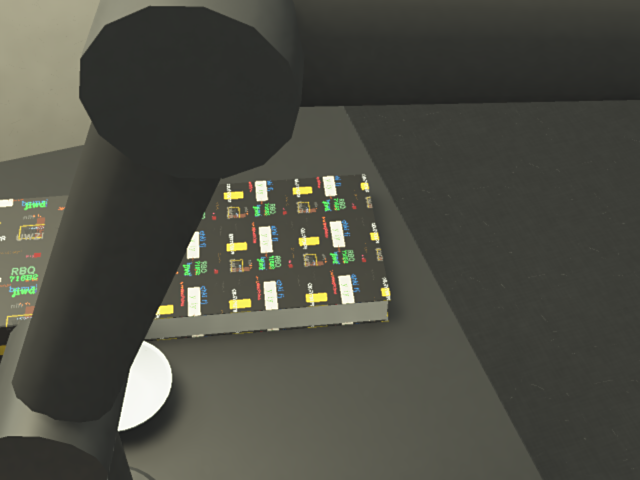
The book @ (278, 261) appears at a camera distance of 78 centimeters.
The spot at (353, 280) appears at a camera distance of 77 centimeters.
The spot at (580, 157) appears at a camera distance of 201 centimeters.
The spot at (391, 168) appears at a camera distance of 199 centimeters.
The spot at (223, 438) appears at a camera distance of 70 centimeters.
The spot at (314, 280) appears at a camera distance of 77 centimeters.
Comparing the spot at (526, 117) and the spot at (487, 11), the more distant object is the spot at (526, 117).
